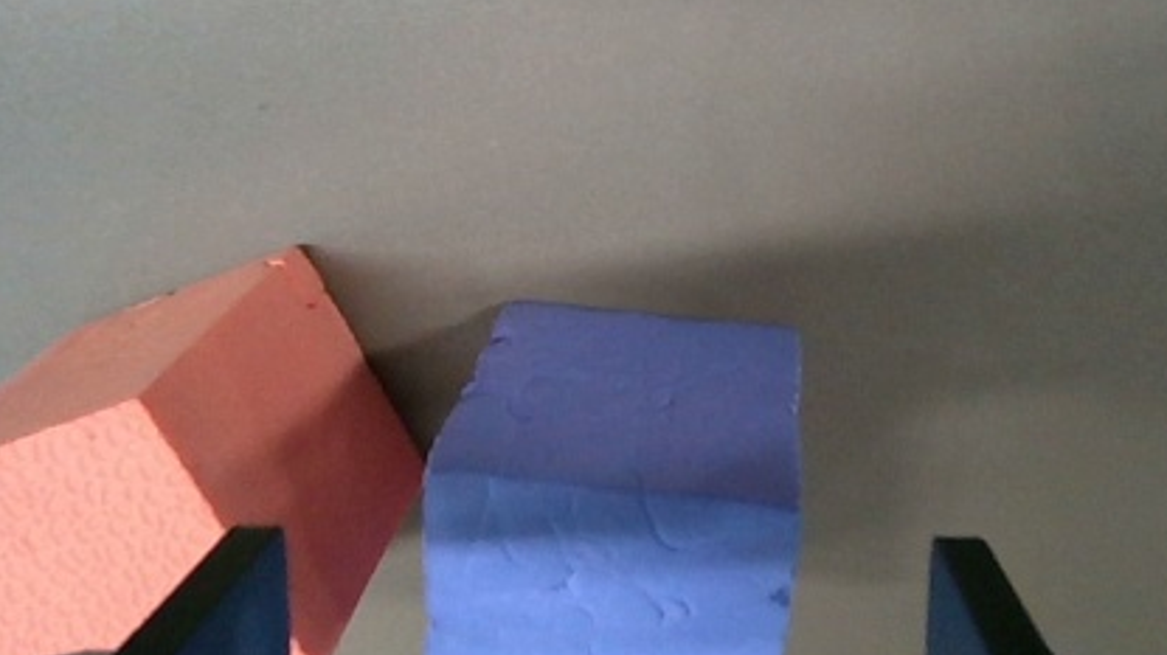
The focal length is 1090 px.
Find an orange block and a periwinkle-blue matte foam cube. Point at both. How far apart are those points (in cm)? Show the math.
Orange block: pixel (223, 406), depth ≈ 18.4 cm
Periwinkle-blue matte foam cube: pixel (617, 456), depth ≈ 17.8 cm
Gap across the image ≈ 6.7 cm
Depth gap = 18.4 − 17.8 = 0.6 cm
Straight-line distance = √(gap across the image² + depth gap²) = √(6.7² + 0.6²) = 6.7 cm
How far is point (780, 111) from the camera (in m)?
0.206
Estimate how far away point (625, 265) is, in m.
0.219
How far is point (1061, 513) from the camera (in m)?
0.232
